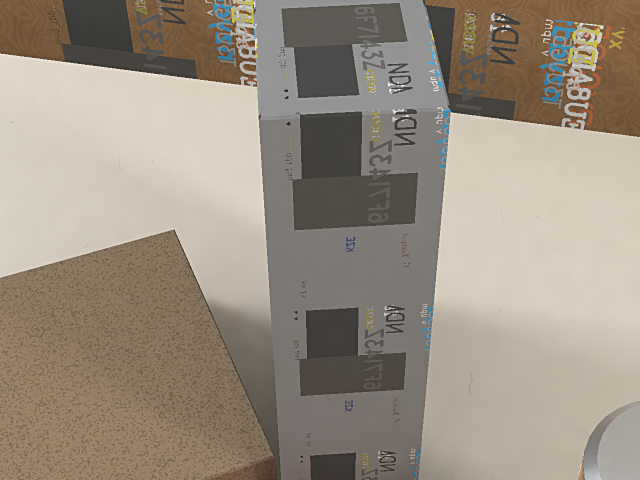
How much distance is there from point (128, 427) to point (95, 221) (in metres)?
0.19

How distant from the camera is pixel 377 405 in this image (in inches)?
17.21

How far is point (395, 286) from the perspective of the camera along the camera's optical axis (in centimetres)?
39.0

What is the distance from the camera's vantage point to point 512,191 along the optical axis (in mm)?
661

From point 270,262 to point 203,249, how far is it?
0.26m

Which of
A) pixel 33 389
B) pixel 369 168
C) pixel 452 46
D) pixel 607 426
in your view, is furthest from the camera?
pixel 452 46

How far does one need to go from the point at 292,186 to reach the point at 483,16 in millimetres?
385

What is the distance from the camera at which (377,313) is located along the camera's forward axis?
0.40m

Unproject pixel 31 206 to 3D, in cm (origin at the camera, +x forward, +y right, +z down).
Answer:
(65.7, -16.5, -1.9)

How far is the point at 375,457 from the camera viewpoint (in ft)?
1.51

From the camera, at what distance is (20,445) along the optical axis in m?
0.48

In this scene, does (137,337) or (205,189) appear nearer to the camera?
(137,337)

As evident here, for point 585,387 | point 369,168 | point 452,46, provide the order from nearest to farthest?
point 369,168 < point 585,387 < point 452,46

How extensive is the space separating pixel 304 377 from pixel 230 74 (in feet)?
1.30

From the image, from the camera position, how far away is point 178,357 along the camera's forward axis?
1.686ft

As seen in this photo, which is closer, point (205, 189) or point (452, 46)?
point (205, 189)

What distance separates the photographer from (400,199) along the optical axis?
0.36 m

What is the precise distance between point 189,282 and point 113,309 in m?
0.04

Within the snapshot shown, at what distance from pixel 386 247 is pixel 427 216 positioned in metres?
0.02

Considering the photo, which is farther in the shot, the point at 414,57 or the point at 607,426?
the point at 607,426

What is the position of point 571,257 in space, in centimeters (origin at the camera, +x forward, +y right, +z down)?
(62.3, 13.7, 1.0)

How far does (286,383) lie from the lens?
0.42 metres

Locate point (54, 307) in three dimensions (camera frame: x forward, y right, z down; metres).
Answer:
(0.536, -0.124, 0.032)
